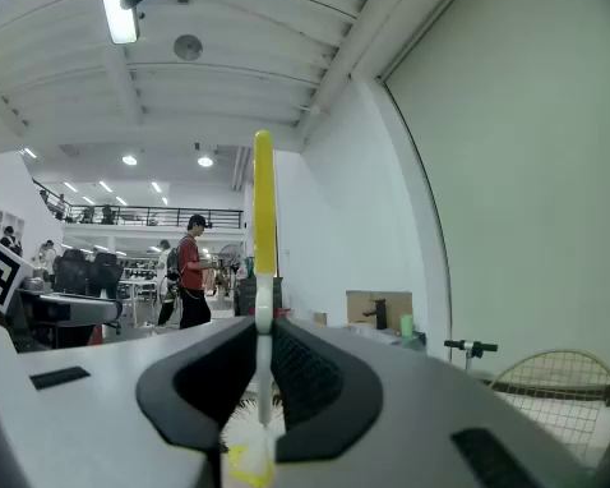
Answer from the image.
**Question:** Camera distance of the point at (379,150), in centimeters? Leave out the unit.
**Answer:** 119.1

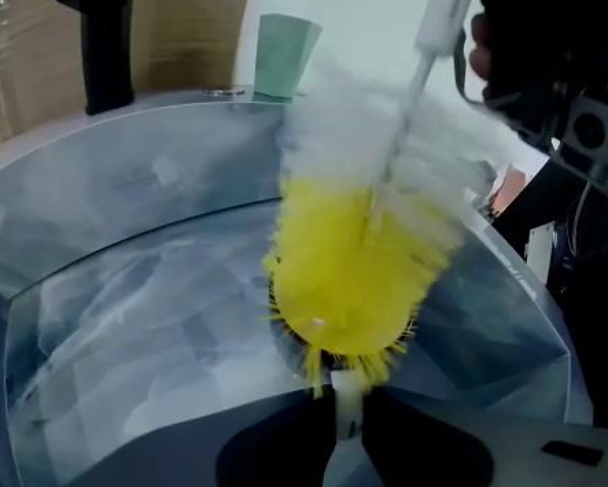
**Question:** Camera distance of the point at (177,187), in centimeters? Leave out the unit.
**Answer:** 22.3

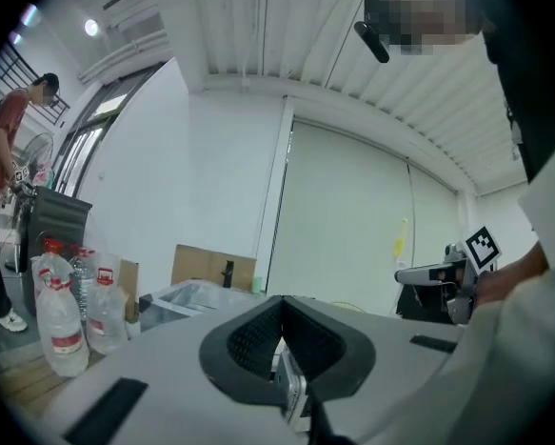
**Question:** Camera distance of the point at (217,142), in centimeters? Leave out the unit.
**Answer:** 112.3

